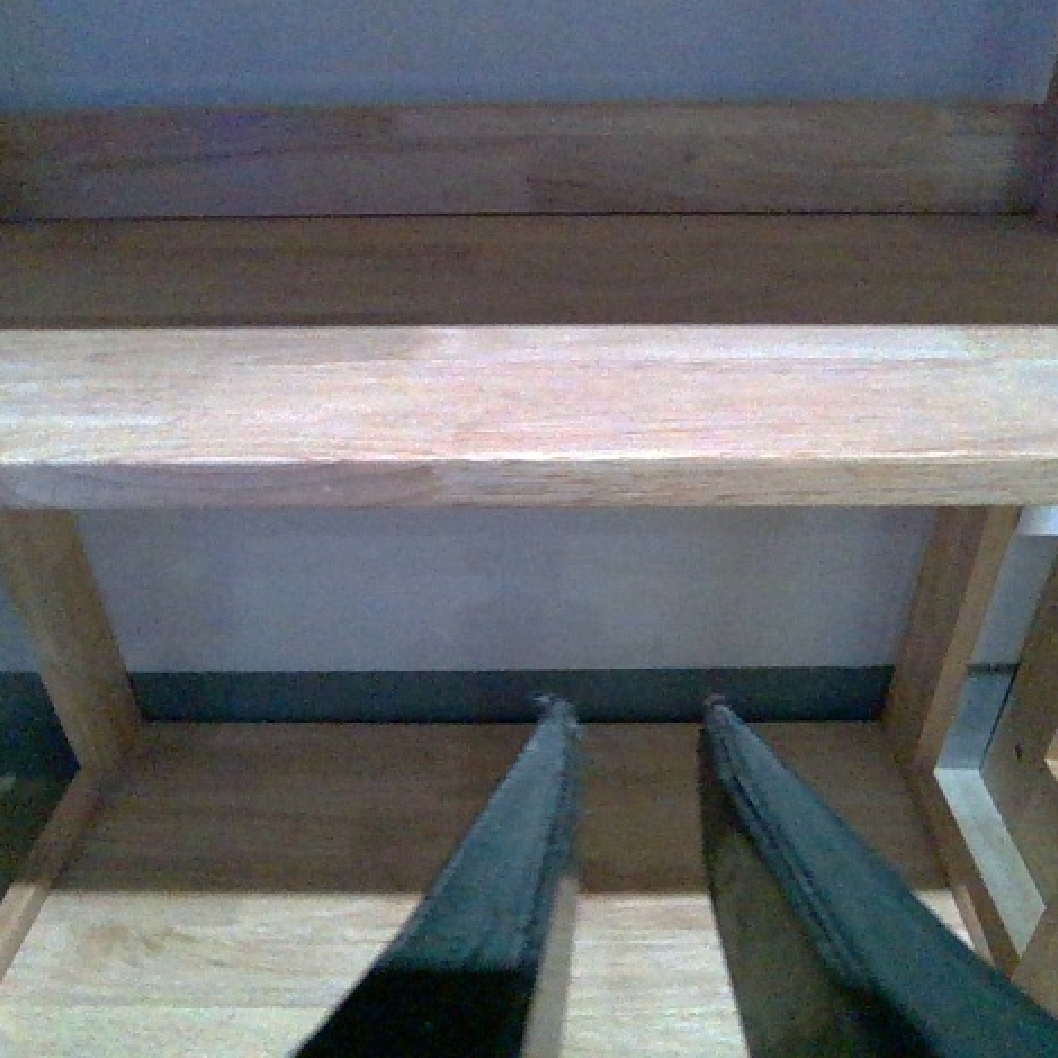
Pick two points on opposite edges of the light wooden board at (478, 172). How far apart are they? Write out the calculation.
Physical size ~ 5.6 cm
Endpoints: (478, 107), (479, 213)
Size in pixels = sqrt((479 - 478)**2 + (213 - 107)**2) = 106 px
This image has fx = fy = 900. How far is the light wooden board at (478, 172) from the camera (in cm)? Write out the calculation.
Distance = focal length * physical size / size in pixels = 900 * 5.6 / 106 = 47.5 cm
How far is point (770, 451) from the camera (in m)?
0.273
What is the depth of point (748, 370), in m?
0.327
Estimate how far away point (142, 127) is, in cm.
49.4
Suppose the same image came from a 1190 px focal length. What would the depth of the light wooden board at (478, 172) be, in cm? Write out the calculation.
Distance = focal length * physical size / size in pixels = 1190 * 5.6 / 106 = 62.9 cm
